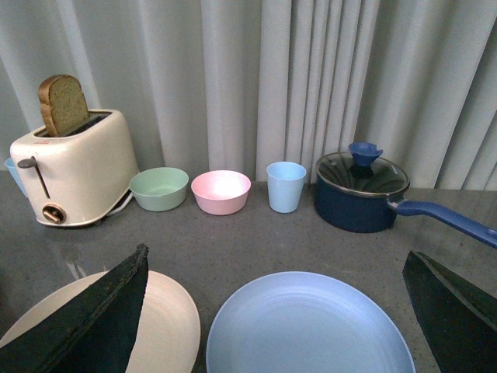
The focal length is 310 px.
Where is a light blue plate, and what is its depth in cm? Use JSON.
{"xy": [310, 327], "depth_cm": 38.7}
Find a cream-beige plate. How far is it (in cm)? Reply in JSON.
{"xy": [167, 318], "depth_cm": 38.9}
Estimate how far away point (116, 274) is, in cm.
8.3
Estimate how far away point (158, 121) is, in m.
0.661
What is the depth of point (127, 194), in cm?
65.9
